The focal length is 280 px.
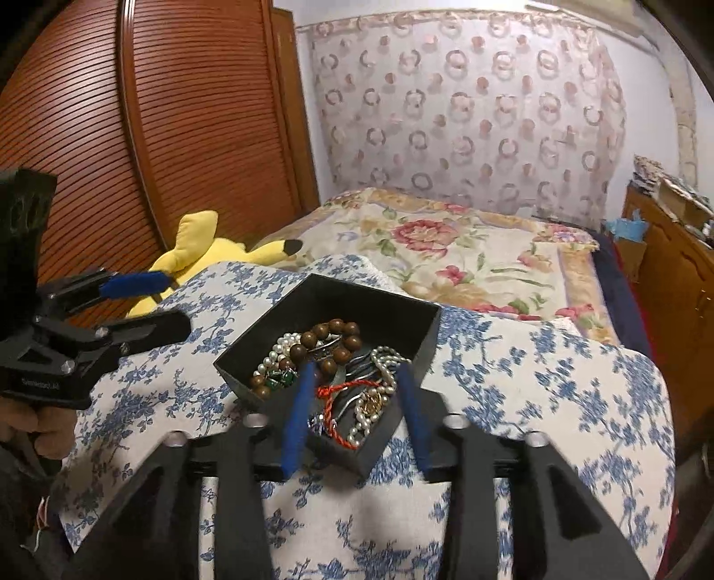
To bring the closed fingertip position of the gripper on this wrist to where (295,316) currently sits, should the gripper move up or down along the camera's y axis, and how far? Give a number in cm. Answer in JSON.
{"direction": "up", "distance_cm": 2.2}

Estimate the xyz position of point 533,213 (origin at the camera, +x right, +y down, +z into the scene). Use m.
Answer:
(1.277, -0.624, 1.604)

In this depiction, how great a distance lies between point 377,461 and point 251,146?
1190mm

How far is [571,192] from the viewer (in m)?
1.341

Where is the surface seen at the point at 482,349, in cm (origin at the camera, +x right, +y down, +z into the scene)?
(11.8, 4.5, 23.3)

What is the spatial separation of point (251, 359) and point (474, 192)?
1.980m

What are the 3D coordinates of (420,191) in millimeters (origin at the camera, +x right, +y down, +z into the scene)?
(493, -830, 1928)

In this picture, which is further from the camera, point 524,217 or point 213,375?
point 524,217

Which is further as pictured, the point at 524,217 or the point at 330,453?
the point at 524,217

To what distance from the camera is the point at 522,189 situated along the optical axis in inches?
61.04

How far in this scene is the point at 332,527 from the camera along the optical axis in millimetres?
133

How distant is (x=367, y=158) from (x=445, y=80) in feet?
2.904

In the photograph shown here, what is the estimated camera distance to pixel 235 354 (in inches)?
7.82

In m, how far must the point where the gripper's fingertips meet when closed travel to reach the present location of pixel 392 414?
0.048

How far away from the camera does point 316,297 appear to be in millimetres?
264

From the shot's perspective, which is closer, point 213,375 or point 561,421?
point 561,421

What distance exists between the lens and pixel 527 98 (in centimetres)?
114.4

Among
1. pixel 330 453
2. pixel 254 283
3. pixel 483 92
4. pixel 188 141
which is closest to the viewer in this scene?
pixel 330 453

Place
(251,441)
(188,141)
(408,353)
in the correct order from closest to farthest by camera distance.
(251,441) < (408,353) < (188,141)

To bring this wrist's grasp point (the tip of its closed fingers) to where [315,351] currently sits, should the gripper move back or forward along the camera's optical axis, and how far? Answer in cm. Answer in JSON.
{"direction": "forward", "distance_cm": 8.5}

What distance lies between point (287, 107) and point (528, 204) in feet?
5.439

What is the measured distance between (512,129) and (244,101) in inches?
63.22

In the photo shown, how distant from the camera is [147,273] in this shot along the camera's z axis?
6.44 inches

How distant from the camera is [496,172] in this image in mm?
1574

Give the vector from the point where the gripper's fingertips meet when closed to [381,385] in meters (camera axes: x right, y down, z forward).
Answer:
(0.020, 0.030, 0.080)

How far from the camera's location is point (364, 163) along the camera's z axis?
6.517ft

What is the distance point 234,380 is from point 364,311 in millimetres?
125
